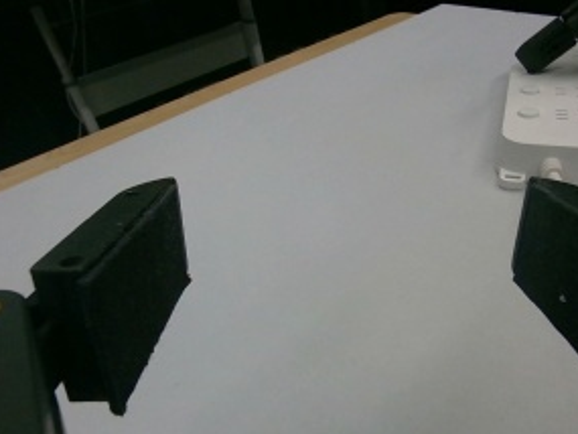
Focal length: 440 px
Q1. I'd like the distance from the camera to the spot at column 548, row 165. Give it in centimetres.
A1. about 27.9 centimetres

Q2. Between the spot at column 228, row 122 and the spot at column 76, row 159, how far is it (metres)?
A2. about 0.159 metres

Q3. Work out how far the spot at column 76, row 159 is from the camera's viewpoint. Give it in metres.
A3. about 0.468 metres

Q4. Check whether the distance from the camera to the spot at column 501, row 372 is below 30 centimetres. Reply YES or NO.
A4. YES

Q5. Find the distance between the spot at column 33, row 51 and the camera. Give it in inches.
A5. about 63.4 inches

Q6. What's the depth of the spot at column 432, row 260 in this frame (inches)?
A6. about 10.2 inches

